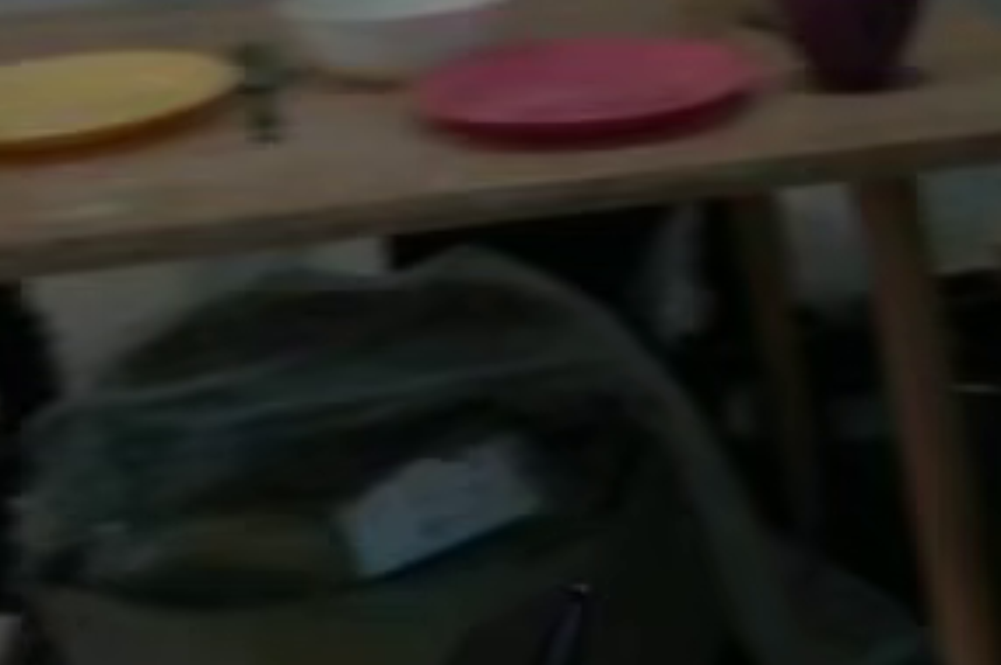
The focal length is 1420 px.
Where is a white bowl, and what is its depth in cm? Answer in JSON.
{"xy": [400, 22], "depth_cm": 82.9}
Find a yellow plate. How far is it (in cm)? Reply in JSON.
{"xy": [68, 99], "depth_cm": 84.2}
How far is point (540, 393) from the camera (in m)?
1.01
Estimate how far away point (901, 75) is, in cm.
83.0
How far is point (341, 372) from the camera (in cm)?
101.7
